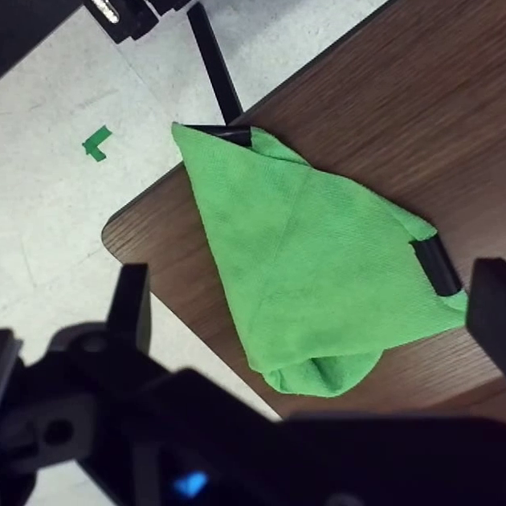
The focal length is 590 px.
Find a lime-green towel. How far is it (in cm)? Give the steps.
Position in the image: (332, 298)
Edge pixels: (219, 272), (405, 210)
Span in pixels = sqrt((405 - 219)**2 + (272 - 210)**2) = 196 px
Actual span ~ 14.3 cm
Distance from the camera = focal length * actual span / span in pixels = 590 * 14.3 / 196 = 43.0 cm
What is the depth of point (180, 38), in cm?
110.0
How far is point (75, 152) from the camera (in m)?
1.285
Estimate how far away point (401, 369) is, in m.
0.477
